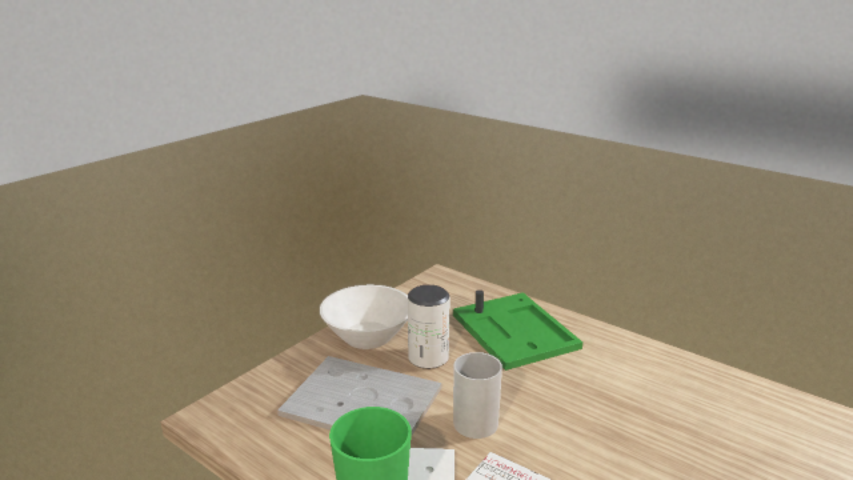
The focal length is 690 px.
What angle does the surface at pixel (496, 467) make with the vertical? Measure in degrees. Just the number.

90

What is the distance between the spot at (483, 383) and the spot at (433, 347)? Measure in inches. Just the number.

7.1

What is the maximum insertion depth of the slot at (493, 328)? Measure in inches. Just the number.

0.2

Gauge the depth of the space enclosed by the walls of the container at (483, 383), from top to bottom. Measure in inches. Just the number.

3.7

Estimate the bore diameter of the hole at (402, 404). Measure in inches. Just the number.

1.4

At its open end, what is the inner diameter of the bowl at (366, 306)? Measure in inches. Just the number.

5.9

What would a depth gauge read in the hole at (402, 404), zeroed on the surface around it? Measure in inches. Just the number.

0.2

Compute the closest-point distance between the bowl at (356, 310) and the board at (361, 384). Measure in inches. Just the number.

1.4

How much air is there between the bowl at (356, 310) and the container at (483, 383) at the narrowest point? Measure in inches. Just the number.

6.9

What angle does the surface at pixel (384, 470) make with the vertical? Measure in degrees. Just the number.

4

